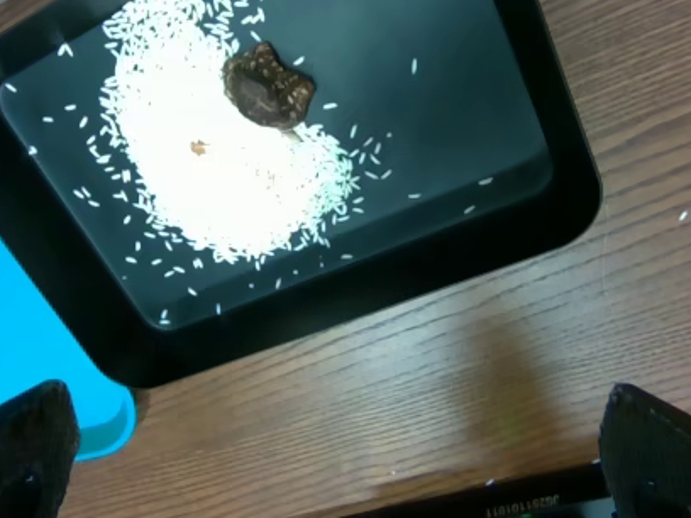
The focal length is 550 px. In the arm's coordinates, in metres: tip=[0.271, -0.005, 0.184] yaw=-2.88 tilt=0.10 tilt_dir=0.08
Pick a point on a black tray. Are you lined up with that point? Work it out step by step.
Black tray: pixel (478, 117)
Spot straight below the gripper: (374, 127)
Error right in the image ≈ 0.049 m
Error up in the image ≈ 0.006 m
Image right, in the arm's axes = (cos(yaw), sin(yaw)) = (cos(-2.88), sin(-2.88)) = (-0.966, -0.259)
Image up, in the arm's axes = (-sin(yaw), cos(yaw)) = (0.259, -0.966)
Move = error right * image right + error up * image up = 0.049 * (-0.966, -0.259) + 0.006 * (0.259, -0.966) = (-0.046, -0.018) m
New position = tip + move = (0.271, -0.005) + (-0.046, -0.018) = (0.225, -0.023) m
Distance to move = sqrt((-0.046)^2 + (-0.018)^2) = 0.049 m
Lined up (within 0.02 m)? 0.049 >= 0.02, so no
